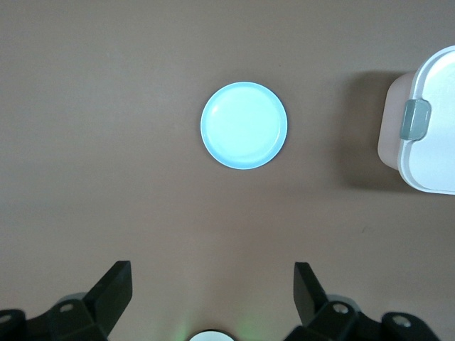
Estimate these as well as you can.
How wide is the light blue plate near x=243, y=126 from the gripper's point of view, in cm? 19 cm
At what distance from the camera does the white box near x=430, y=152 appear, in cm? 45 cm
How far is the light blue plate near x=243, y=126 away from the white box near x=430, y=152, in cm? 34 cm
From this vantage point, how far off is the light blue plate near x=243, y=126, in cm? 60 cm
